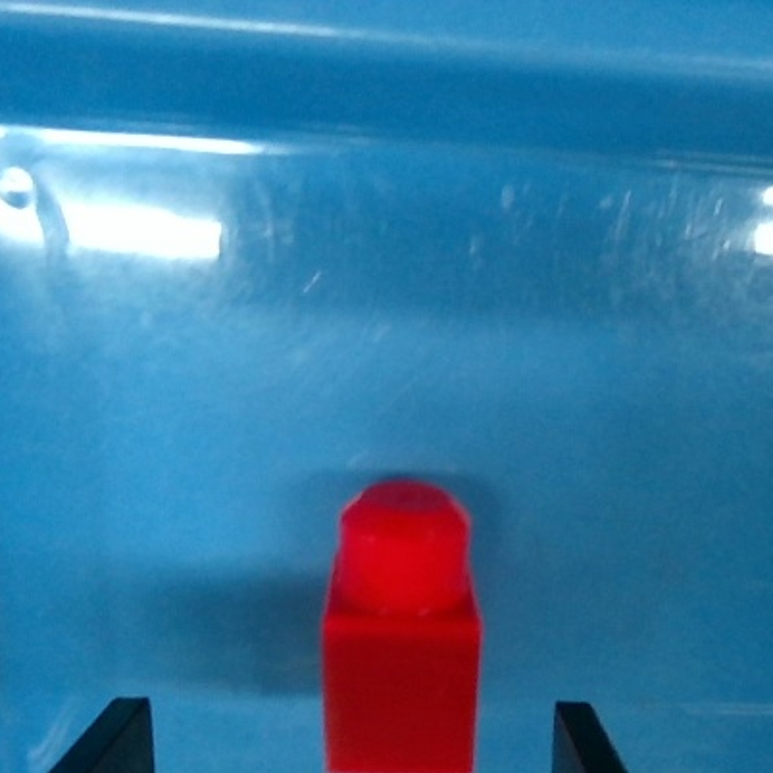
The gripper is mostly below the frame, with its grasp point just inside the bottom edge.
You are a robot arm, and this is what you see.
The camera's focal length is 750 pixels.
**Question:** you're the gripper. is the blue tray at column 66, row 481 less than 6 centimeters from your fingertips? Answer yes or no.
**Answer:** No.

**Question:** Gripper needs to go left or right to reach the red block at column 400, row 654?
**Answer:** right

